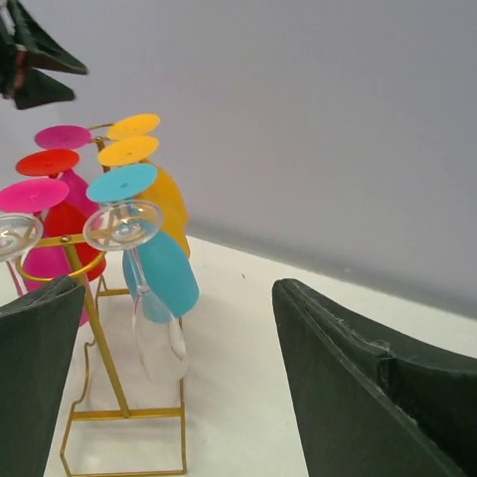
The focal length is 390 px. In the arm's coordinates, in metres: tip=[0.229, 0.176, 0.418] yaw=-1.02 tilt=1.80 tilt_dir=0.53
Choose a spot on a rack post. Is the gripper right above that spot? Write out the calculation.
Rack post: at (102, 347)
Where the gripper would land: below the picture
Gap right in the picture ~ -0.105 m
Gap up in the picture ~ 0.158 m
Picture right, in the arm's axes = (cos(yaw), sin(yaw)) = (cos(-1.02), sin(-1.02)) = (0.523, -0.852)
Picture up, in the arm's axes = (-sin(yaw), cos(yaw)) = (0.852, 0.523)
Move = gap right * picture right + gap up * picture up = -0.105 * (0.523, -0.852) + 0.158 * (0.852, 0.523) = (0.080, 0.172) m
Goal = tip + move = (0.229, 0.176) + (0.080, 0.172) = (0.309, 0.348) m
Length of the move = sqrt(0.080**2 + 0.172**2) = 0.190 m
Lined up (within 0.02 m)? 0.190 >= 0.02, so no
